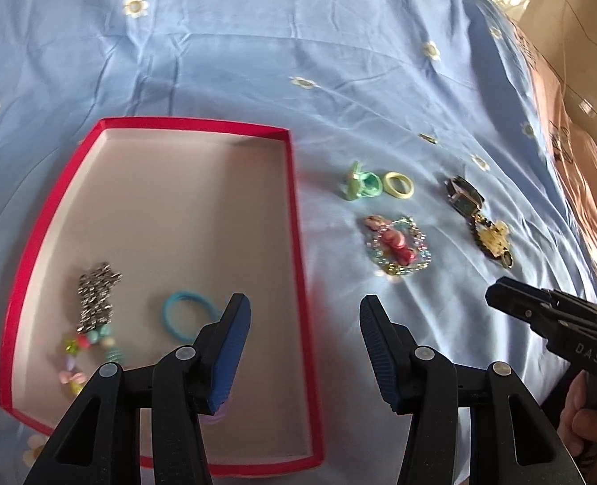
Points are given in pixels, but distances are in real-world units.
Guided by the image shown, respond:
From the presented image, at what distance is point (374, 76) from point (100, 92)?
0.47 m

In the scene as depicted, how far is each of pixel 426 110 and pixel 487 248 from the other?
0.32 m

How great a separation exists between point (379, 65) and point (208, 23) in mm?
326

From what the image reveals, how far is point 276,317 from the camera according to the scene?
18.4 cm

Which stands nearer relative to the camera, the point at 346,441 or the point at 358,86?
the point at 346,441

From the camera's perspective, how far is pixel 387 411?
152 mm

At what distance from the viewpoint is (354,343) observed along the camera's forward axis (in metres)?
0.18

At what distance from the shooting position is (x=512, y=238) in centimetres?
29.8

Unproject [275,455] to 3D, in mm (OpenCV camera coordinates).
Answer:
(-15, 131, 131)

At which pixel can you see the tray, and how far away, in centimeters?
[291,206], 22.0 centimeters

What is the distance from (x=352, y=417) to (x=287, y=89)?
39.5 centimetres

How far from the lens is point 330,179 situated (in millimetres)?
278

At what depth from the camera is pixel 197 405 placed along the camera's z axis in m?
0.06

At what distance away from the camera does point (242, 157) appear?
0.27 m

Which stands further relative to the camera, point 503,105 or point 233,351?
point 503,105

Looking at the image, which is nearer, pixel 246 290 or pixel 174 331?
pixel 174 331

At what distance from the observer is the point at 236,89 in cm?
32.8

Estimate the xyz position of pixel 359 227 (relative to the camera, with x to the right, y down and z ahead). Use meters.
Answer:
(0.057, -0.014, 0.252)
